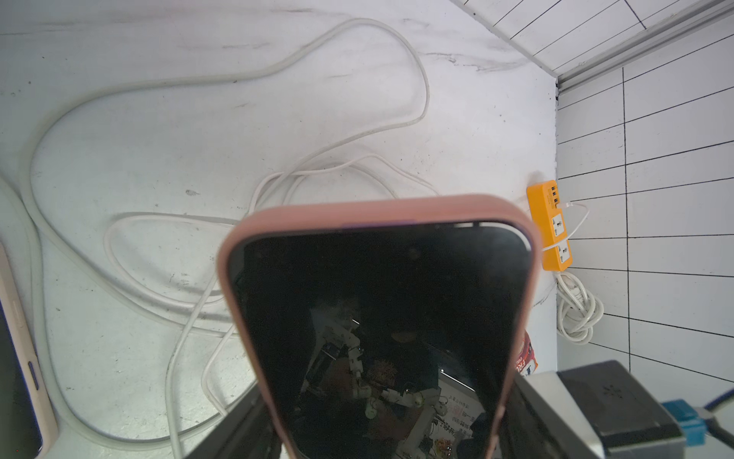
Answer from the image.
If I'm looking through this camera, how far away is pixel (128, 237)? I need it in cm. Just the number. 20.5
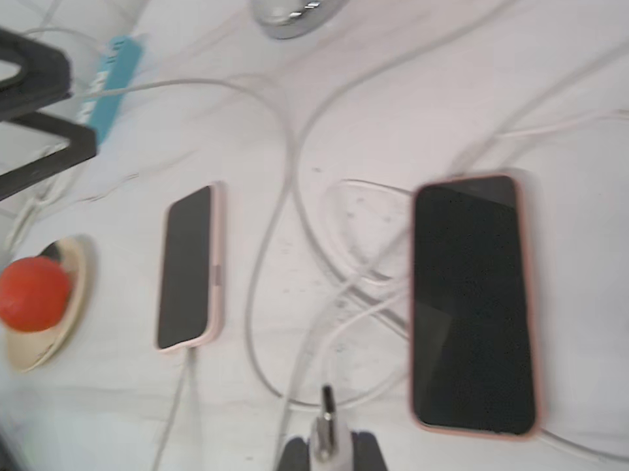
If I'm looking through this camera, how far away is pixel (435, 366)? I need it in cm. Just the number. 27.3
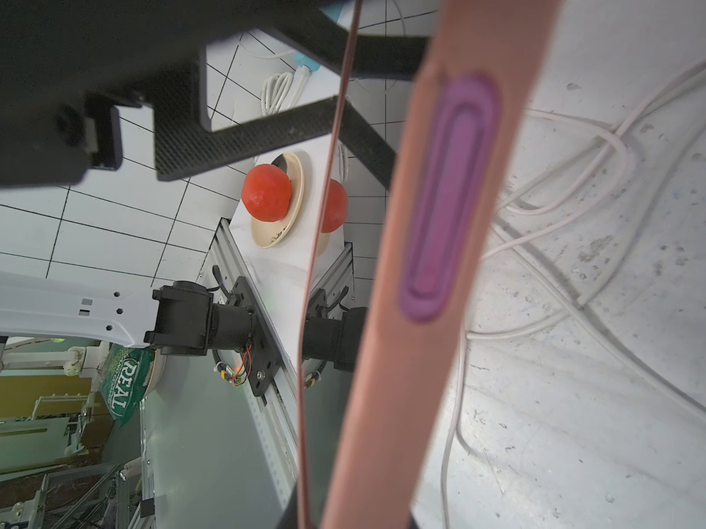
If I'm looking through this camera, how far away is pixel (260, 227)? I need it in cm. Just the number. 52.2
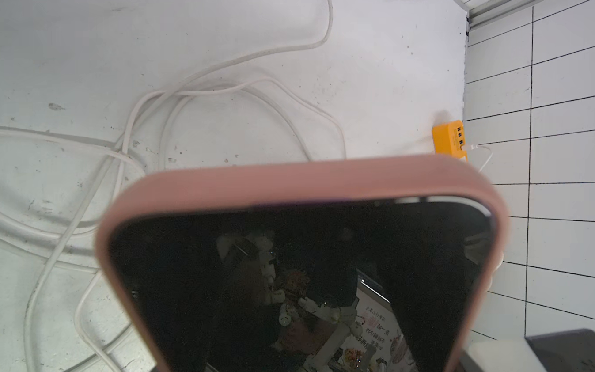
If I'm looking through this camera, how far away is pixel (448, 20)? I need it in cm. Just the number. 57.9
